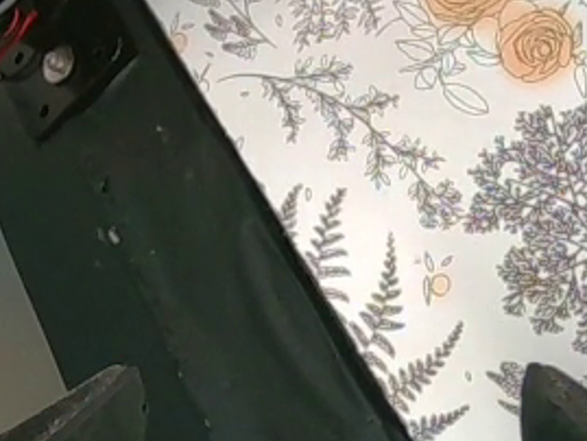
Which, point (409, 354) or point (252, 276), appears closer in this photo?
point (409, 354)

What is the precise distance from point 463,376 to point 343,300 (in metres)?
0.055

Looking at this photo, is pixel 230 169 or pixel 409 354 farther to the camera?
pixel 230 169

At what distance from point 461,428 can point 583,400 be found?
0.167 m

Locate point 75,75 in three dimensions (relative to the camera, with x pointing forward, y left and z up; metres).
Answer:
(0.419, 0.103, 0.069)

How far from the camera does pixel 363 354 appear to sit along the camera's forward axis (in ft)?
0.998

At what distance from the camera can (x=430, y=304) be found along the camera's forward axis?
296mm

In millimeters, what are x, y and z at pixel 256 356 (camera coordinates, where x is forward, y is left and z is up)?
(331, 14, -53)

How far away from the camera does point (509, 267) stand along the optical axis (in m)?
0.285

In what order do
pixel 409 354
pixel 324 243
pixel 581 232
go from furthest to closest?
1. pixel 324 243
2. pixel 409 354
3. pixel 581 232

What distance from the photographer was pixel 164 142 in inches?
15.29

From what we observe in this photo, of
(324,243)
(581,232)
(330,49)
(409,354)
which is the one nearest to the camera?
(581,232)

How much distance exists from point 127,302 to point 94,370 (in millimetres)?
33

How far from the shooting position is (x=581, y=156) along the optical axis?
281 mm

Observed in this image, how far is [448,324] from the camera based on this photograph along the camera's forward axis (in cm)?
29.1

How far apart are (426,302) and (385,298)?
0.053 feet

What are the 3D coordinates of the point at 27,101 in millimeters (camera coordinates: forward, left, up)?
(437, 132, 58)

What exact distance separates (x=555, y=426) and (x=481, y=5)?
0.222 meters

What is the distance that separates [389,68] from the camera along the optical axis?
33.1cm

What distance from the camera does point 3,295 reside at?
0.416m

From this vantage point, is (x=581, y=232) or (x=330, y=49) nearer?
(x=581, y=232)

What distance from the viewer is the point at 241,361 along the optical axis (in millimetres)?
334

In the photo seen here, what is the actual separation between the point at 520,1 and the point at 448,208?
0.079m
